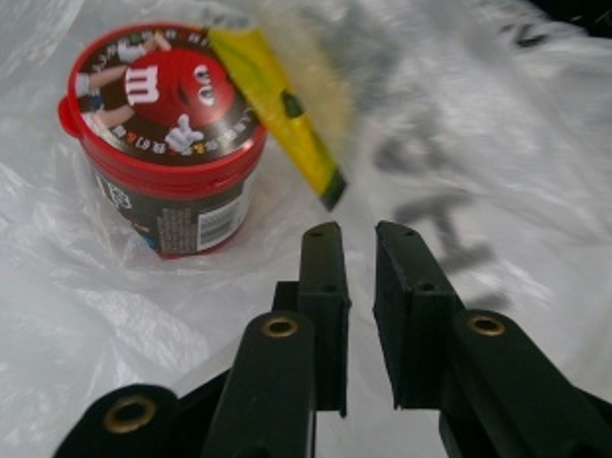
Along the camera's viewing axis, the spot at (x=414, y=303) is 7 centimetres out.
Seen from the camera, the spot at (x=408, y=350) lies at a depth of 8 centimetres.
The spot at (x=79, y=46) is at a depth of 23 centimetres.
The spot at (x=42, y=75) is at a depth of 21 centimetres.
